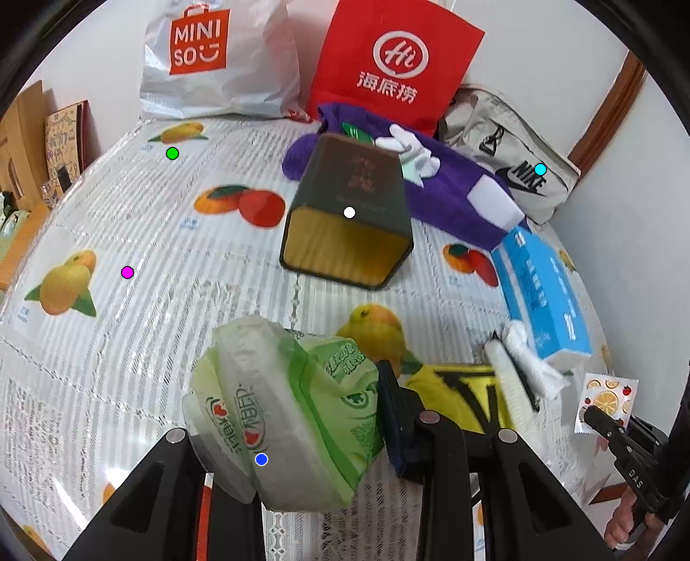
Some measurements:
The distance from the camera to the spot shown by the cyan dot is 365 mm.
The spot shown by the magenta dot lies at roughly 147 mm from the camera.
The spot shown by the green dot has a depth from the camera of 226 mm.
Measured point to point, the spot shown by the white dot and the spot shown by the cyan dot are 488 mm apart.
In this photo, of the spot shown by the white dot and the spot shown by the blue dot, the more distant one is the spot shown by the white dot.
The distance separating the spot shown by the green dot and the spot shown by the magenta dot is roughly 173 mm.
